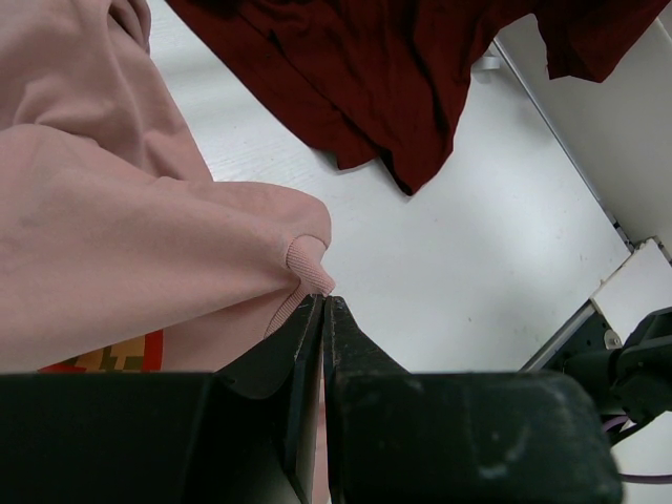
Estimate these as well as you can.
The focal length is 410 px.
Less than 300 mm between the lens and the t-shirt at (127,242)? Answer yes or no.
Yes.
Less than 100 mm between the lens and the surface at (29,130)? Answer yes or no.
No.
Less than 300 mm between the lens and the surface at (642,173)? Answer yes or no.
No.
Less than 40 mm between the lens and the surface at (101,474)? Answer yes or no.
Yes.
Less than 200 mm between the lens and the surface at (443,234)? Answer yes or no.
No.
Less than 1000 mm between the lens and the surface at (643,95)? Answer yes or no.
Yes.
